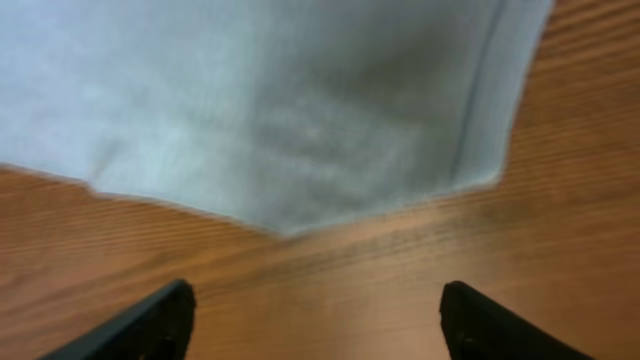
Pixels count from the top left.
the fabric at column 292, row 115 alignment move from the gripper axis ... 0.4 inches left, 1.6 inches up.
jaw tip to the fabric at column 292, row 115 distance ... 2.7 inches.
